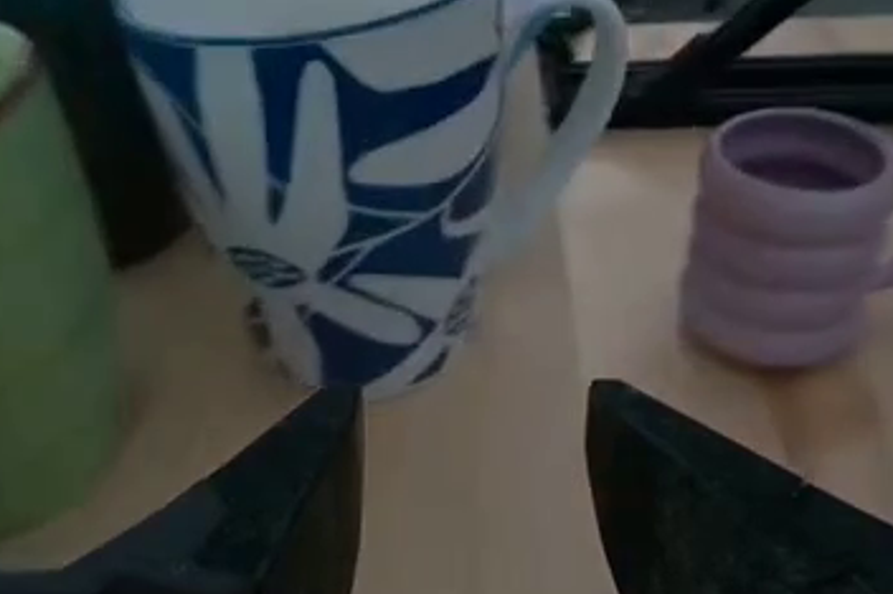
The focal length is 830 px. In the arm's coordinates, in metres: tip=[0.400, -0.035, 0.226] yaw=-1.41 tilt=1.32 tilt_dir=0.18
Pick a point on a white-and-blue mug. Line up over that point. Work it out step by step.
White-and-blue mug: pixel (356, 138)
Spot straight below the gripper: below the picture
Offset right in the picture ≈ -0.022 m
Offset up in the picture ≈ 0.076 m
Picture right, in the arm's axes = (cos(yaw), sin(yaw)) = (cos(-1.41), sin(-1.41)) = (0.160, -0.987)
Picture up, in the arm's axes = (-sin(yaw), cos(yaw)) = (0.987, 0.160)
Move = offset right * picture right + offset up * picture up = -0.022 * (0.160, -0.987) + 0.076 * (0.987, 0.160) = (0.071, 0.034) m
Target = tip + move = (0.400, -0.035) + (0.071, 0.034) = (0.471, -0.001) m
Distance to move = sqrt(0.071^2 + 0.034^2) = 0.079 m
Lined up to begin with (within 0.02 m)? 0.079 >= 0.02, so no
